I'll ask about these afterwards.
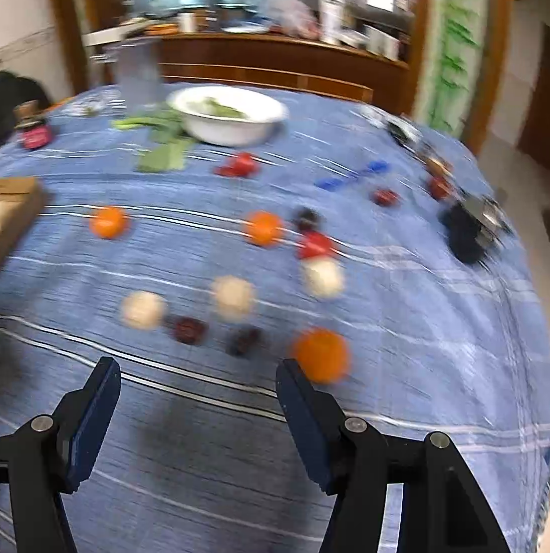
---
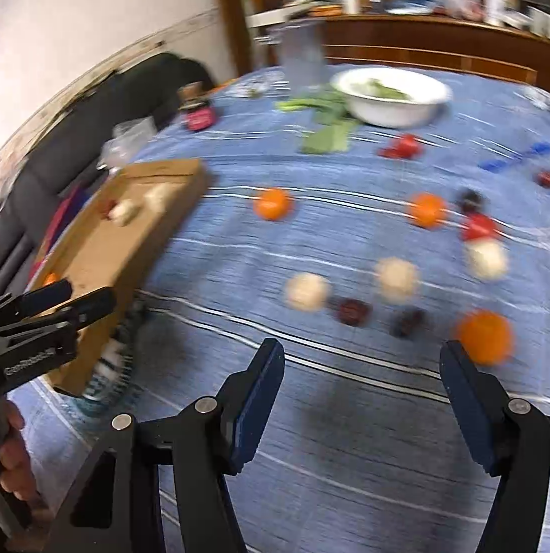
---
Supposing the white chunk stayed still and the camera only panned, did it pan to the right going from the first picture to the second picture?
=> no
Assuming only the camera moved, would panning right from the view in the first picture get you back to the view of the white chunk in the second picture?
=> no
